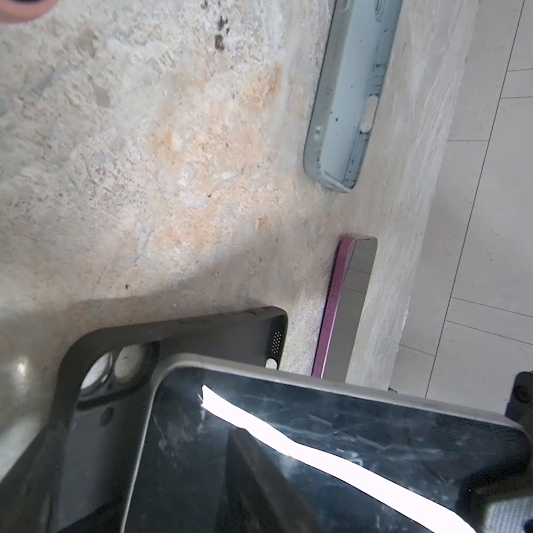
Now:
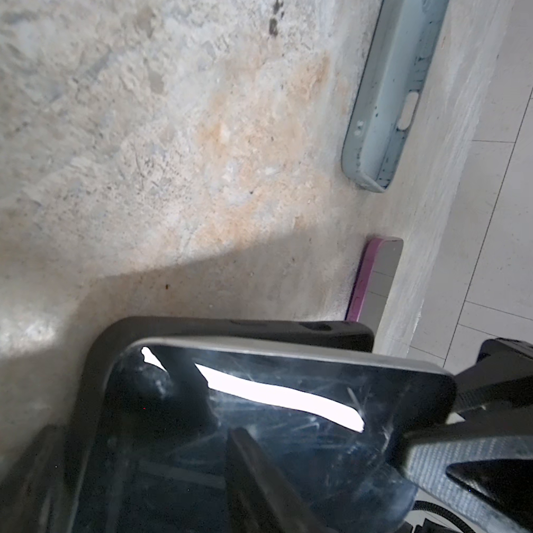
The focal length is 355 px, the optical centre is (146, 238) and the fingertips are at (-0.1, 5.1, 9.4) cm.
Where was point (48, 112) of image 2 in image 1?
out of view
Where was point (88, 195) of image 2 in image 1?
[40, 201]
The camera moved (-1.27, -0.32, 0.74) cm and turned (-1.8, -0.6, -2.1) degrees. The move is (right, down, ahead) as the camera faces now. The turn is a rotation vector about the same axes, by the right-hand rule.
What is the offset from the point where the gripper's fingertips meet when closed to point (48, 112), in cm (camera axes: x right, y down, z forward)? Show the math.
Same point in image 1: out of view, so can't triangulate
Estimated depth ≈ 7.5 cm
Right of the camera ≈ -2.1 cm
Down from the camera ≈ -2.5 cm
Offset = (right, down, depth) - fingertips = (-2.1, -2.5, 7.5) - (-0.1, 5.1, 9.4) = (-2.0, -7.6, -1.9) cm
Would closing now pinch that exact spot? no
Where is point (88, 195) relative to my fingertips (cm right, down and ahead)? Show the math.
Same point in image 1: (40, 201)
Lens distortion: small
Corrected for the turn = (40, 201) rotated by (1.8, 0.6, 2.1) degrees = (45, 186)
Disparity in x = 45 - 88 = -43 px
Pixels from centre = 45 - 146 = -101 px
Depth = (focal length × move right - pixels from centre × move ahead) / disparity = (355 × (-1.27) - (-101) × 0.74) / (-43) = (-450.85 - (-74.74)) / (-43) = -376.11 / (-43) = 8.7 cm
Right of the camera = (x - centre x) × depth / focal length = (88 - 146) × 8.7 / 355 = -1.4 cm
Down from the camera = (y - centre y) × depth / focal length = (195 - 238) × 8.7 / 355 = -1.1 cm
Offset = (right, down, depth) - fingertips = (-1.4, -1.1, 8.7) - (-0.1, 5.1, 9.4) = (-1.3, -6.2, -0.7) cm
Would closing now pinch that exact spot? no
